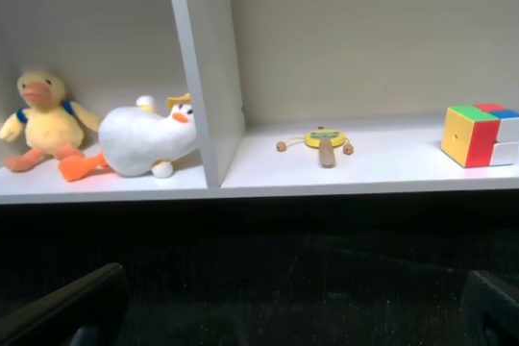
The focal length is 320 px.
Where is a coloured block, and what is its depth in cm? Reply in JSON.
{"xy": [505, 155], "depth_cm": 31.5}
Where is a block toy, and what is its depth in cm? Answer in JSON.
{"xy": [483, 126], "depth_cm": 29.8}
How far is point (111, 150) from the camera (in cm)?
33.4
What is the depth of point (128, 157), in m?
0.33
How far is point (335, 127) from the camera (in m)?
0.45
